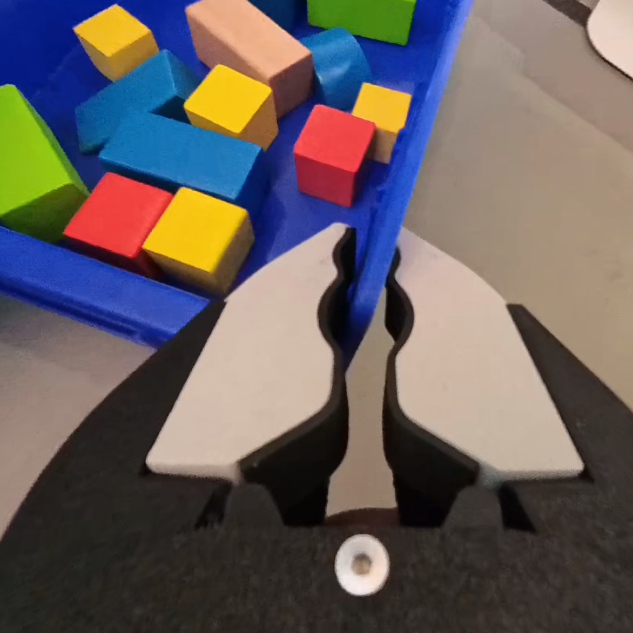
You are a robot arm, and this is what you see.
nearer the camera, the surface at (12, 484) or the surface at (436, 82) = The surface at (436, 82)
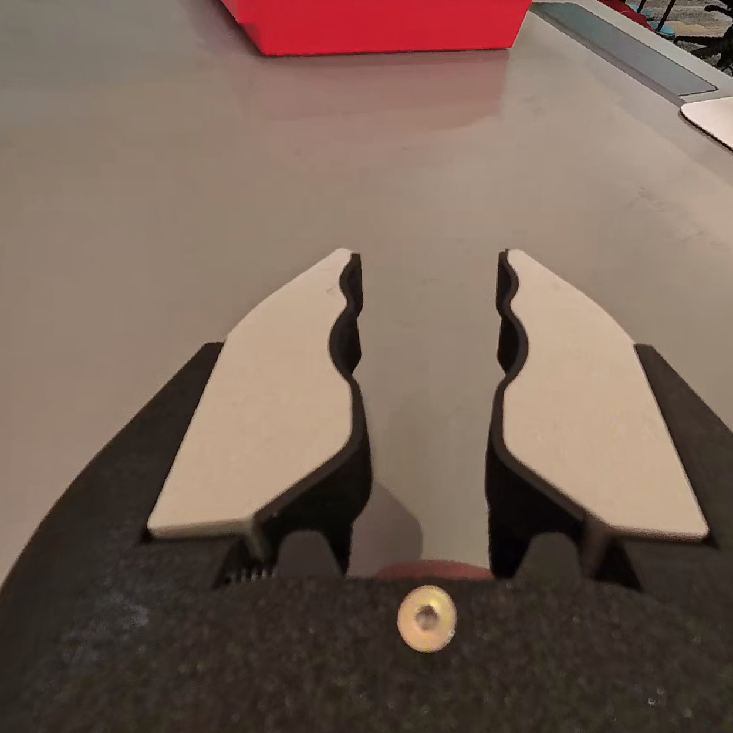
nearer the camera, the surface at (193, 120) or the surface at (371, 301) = The surface at (371, 301)
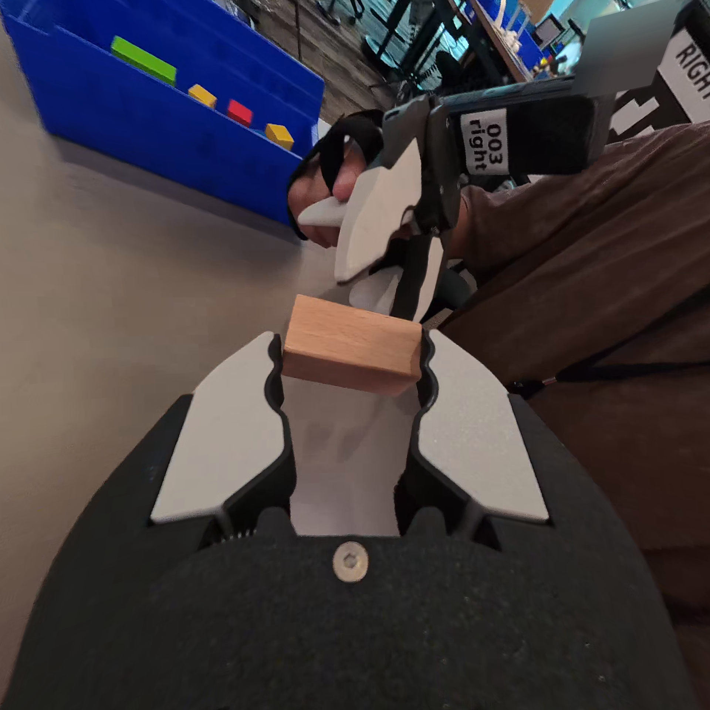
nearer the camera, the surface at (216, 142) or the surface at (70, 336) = The surface at (70, 336)
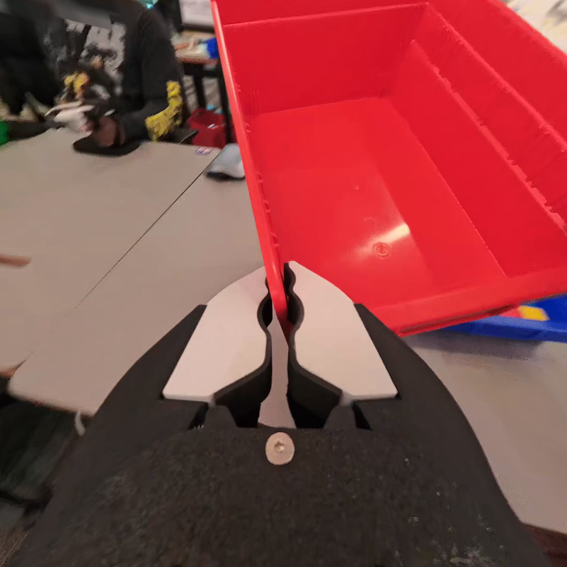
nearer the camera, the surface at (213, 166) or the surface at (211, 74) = The surface at (213, 166)
